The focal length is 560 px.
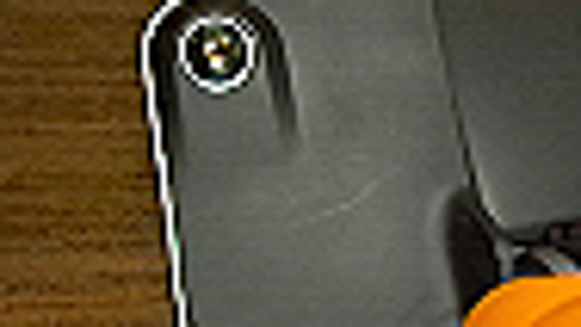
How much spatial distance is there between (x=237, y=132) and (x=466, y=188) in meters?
0.176

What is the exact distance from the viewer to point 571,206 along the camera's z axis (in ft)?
1.411

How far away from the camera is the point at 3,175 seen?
70.0 cm

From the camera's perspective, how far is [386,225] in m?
0.407

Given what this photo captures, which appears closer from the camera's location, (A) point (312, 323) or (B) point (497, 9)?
(A) point (312, 323)

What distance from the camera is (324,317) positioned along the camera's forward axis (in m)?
0.395

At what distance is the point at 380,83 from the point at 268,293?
0.589 ft

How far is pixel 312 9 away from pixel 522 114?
189mm

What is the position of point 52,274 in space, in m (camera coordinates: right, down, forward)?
(-0.275, 0.133, 0.702)

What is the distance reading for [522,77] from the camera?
45.2 centimetres

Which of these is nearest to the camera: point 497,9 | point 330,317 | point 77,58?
point 330,317

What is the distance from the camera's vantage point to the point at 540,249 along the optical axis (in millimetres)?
360

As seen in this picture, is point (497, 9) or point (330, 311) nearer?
point (330, 311)

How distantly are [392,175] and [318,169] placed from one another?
56mm

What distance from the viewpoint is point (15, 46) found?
0.712m

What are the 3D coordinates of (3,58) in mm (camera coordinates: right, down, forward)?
(-323, -118, 710)

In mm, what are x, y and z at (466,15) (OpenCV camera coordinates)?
(148, -124, 462)

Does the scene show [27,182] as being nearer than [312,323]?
No

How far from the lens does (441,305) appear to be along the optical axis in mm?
393

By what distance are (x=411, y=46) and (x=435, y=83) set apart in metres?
0.036

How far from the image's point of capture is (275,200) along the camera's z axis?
41.3 centimetres

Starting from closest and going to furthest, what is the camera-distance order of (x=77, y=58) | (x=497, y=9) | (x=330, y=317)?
(x=330, y=317) < (x=497, y=9) < (x=77, y=58)

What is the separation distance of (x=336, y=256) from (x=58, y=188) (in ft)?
1.416
